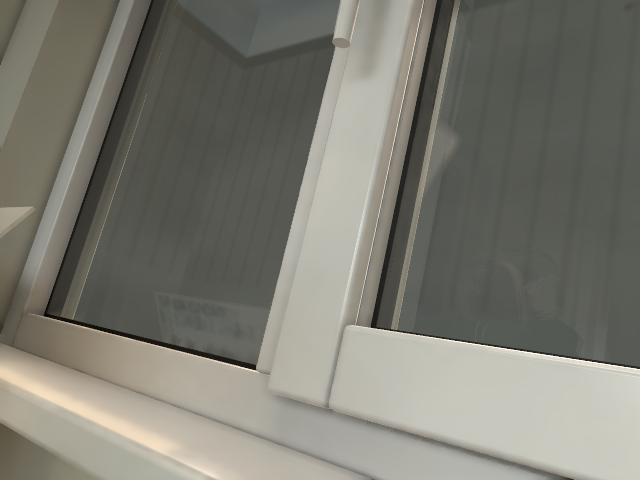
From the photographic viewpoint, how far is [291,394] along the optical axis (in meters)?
0.414

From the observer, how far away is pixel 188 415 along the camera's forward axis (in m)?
0.486

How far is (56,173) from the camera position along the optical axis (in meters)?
0.857

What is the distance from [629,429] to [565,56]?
231.8 centimetres

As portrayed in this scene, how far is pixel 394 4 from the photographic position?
0.481m

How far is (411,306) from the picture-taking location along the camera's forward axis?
91.50 inches

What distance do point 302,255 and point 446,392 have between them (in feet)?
0.545

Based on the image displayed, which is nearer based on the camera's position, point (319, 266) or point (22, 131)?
point (319, 266)

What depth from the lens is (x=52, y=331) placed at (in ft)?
2.322

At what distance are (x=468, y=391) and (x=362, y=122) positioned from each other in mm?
234

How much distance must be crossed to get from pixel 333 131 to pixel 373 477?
276 mm

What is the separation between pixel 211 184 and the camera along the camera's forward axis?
347.8 centimetres

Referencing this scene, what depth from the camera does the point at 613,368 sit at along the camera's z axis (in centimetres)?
29.0

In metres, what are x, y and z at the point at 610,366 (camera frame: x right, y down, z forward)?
(0.154, 0.067, 0.292)

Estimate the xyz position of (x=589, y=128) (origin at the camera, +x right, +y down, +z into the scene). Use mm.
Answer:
(1027, -425, 2101)

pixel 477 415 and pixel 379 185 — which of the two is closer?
pixel 477 415

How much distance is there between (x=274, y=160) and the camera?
317.7 cm

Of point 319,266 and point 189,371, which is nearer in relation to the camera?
point 319,266

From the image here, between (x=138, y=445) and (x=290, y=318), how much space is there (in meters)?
0.156

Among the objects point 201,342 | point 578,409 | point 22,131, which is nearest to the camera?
point 578,409

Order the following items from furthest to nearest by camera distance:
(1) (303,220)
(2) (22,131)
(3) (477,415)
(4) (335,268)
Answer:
(2) (22,131)
(1) (303,220)
(4) (335,268)
(3) (477,415)

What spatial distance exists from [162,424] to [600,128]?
211.5 cm

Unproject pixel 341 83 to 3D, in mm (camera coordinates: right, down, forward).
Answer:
(19, -139, 490)
